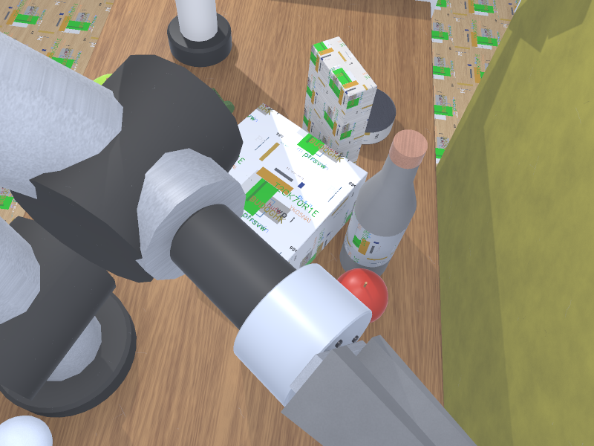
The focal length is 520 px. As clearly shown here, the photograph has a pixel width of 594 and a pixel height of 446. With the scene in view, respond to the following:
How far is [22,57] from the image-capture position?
283 millimetres

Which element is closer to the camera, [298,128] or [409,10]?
[298,128]

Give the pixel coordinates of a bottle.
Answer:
(384,207)

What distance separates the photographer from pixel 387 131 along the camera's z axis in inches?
28.68

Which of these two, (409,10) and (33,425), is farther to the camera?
(409,10)

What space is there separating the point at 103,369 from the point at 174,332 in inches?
3.40

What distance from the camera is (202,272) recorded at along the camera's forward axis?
308 millimetres

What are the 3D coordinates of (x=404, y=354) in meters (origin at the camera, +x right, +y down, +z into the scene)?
(0.122, 0.149, 0.594)

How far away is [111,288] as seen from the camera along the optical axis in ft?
1.57

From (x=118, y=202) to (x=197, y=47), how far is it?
1.713 feet

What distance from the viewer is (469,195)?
1045mm

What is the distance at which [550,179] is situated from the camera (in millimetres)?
715

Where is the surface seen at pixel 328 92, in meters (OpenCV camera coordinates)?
(0.035, -0.144, 0.577)

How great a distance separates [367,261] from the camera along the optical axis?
0.59 m

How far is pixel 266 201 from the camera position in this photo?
57.4 centimetres

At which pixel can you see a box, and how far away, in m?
(338, 98), 0.561 m

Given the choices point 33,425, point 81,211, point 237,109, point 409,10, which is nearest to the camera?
point 81,211

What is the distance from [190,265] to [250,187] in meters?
0.28

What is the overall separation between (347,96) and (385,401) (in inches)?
14.43
